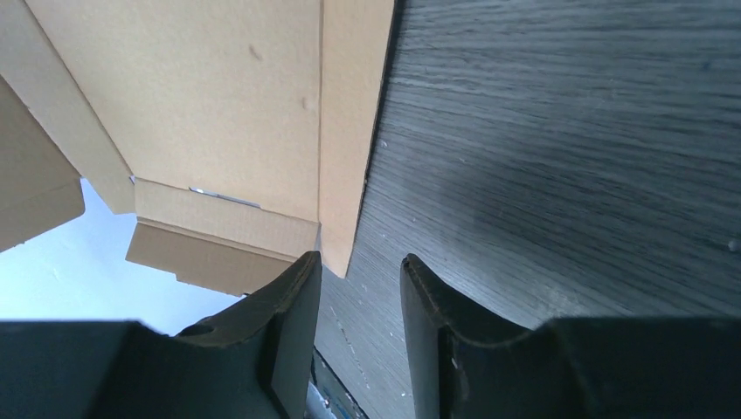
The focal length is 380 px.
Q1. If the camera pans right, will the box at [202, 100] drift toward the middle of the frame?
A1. no

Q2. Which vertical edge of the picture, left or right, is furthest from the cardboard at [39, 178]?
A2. right

